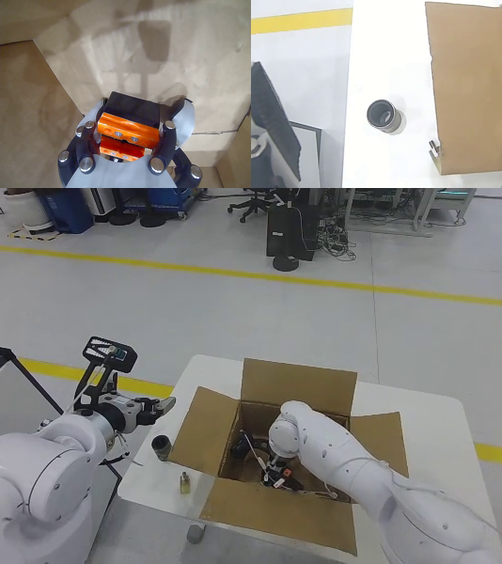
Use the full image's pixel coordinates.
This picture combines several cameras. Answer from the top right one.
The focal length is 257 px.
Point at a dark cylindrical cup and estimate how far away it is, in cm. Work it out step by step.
Location: (382, 115)
Edges: (374, 127), (394, 106)
Apparent span = √((394 - 374)² + (127 - 106)²) = 29 px
Physical span ≈ 4.8 cm
Distance = focal length × physical span / apparent span = 257 × 4.8 / 29 = 42.5 cm
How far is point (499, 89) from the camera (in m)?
0.332
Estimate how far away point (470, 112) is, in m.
0.313
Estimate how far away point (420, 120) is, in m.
0.502
